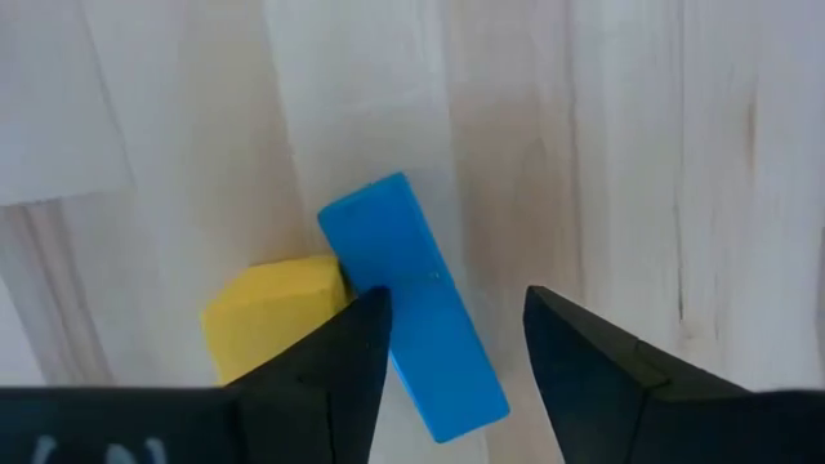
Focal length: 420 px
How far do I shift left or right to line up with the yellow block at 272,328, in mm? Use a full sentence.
The side offset from the fingertips to the yellow block at 272,328 works out to 43 millimetres to the left.
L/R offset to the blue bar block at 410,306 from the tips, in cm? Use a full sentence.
With respect to the gripper tips, the lateral displacement of the blue bar block at 410,306 is 1.3 centimetres to the left.
